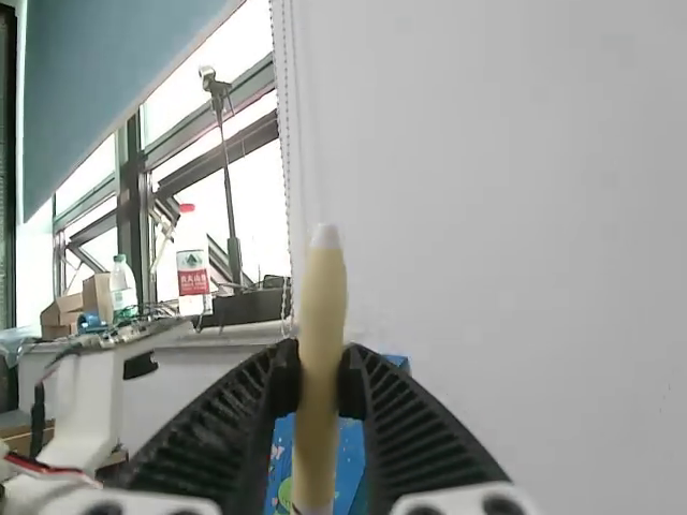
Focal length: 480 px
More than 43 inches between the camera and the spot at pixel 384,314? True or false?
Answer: False.
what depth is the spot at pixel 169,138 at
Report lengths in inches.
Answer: 48.3 inches.
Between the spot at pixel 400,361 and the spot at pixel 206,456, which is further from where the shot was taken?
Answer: The spot at pixel 400,361.
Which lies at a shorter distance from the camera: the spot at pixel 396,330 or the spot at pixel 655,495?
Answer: The spot at pixel 655,495.
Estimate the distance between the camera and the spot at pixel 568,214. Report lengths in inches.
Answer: 16.2 inches.
